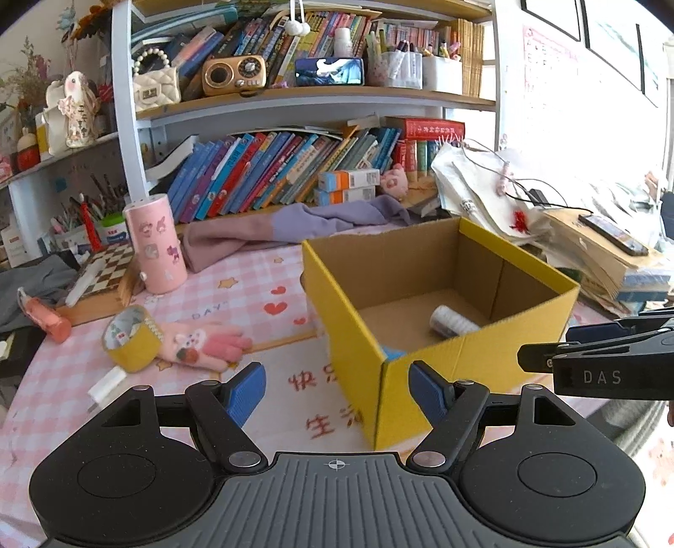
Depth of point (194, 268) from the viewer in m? Approximately 0.550 meters.
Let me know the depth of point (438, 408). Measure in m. Approximately 0.097 meters.
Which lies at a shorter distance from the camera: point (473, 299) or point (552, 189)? Point (473, 299).
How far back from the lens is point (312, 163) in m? Approximately 0.733 meters.
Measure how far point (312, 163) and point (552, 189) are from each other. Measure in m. Approximately 0.607 meters.
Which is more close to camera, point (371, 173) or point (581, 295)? Point (581, 295).
